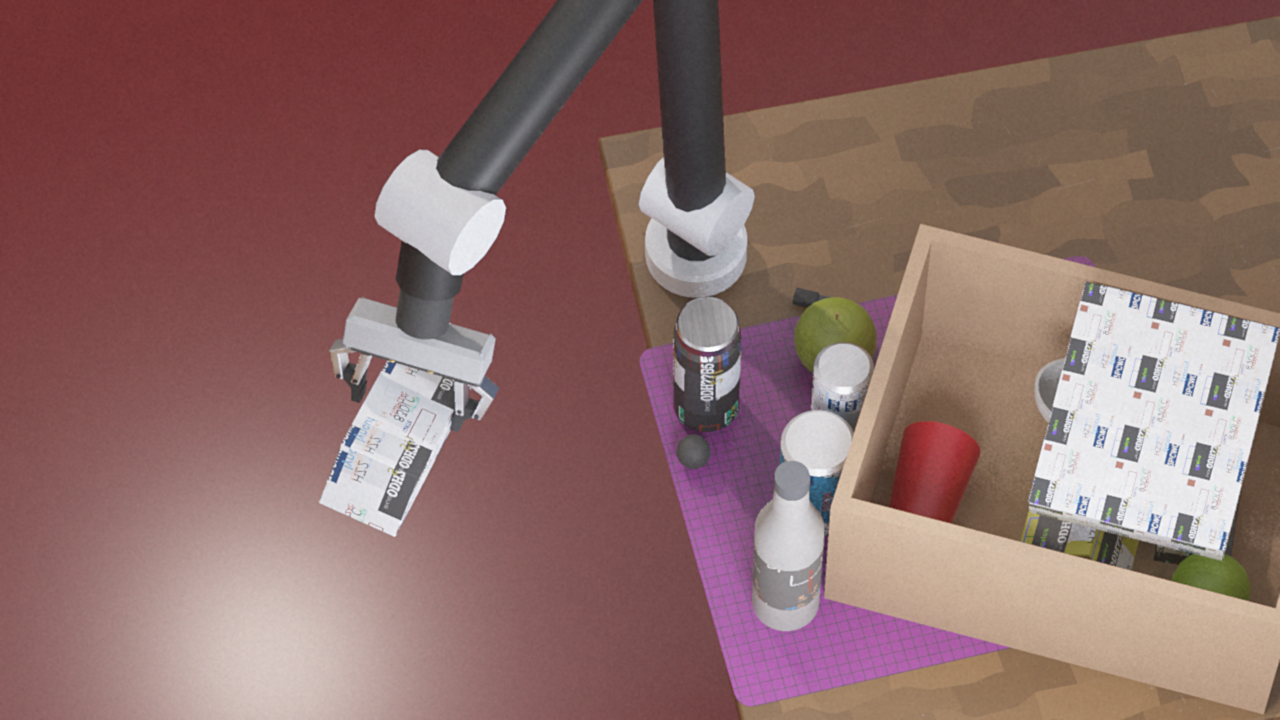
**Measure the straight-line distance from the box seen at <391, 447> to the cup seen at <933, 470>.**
2 feet

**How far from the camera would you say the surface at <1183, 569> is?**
12 feet

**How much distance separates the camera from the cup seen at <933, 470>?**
12 feet

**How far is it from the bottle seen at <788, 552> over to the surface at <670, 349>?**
1 foot

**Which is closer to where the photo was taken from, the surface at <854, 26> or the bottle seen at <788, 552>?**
The bottle seen at <788, 552>

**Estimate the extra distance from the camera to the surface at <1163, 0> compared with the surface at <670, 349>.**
3 feet

